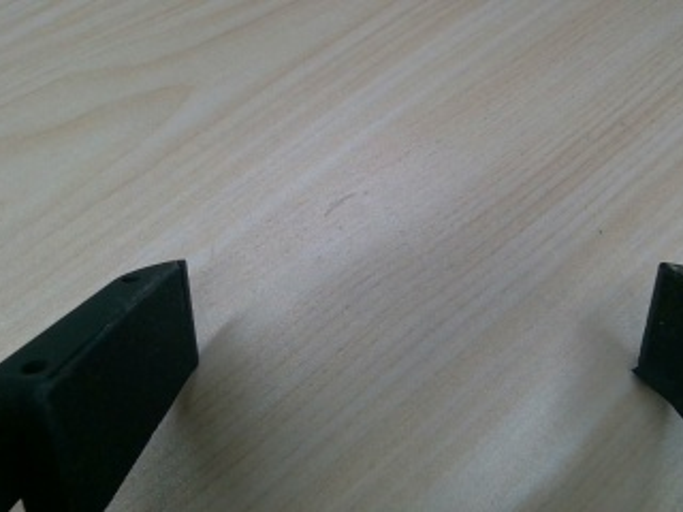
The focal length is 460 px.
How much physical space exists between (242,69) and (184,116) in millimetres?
23

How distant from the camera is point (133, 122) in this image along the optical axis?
0.434 ft

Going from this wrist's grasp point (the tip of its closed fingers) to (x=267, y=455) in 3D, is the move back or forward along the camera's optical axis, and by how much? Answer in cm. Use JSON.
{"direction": "back", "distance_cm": 1.9}

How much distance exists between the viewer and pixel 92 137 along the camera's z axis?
5.16 inches

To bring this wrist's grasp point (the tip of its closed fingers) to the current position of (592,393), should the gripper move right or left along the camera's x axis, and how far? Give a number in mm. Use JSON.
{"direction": "right", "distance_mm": 33}

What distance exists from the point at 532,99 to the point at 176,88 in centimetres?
10.3

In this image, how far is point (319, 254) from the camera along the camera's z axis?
110mm

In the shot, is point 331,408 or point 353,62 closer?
point 331,408

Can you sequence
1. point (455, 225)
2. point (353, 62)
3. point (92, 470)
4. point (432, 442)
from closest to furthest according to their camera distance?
point (92, 470)
point (432, 442)
point (455, 225)
point (353, 62)

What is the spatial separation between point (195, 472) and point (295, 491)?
0.066ft

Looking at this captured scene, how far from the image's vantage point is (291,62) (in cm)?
13.9

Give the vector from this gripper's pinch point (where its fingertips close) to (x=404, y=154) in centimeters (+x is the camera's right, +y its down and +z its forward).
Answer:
(-0.2, -3.3, 1.0)

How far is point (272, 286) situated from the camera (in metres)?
0.108

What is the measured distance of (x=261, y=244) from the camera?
0.113 metres

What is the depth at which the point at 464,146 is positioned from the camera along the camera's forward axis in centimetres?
12.1

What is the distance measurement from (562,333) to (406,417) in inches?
1.52

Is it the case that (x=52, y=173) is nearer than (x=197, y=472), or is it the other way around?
(x=197, y=472)

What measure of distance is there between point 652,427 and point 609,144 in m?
0.072

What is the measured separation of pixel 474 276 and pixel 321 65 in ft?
0.259

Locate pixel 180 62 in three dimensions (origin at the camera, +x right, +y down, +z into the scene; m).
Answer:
(-0.048, -0.058, 0.142)

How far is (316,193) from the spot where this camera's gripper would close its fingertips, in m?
0.034

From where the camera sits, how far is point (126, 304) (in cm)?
7.0

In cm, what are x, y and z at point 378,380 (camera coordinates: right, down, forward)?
(0.8, 2.6, 9.6)

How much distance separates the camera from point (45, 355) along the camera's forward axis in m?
0.060

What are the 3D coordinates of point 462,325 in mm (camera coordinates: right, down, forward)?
(27, 15, 100)

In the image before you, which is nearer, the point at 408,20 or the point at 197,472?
the point at 197,472

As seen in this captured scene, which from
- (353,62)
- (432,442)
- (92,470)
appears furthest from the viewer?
(353,62)
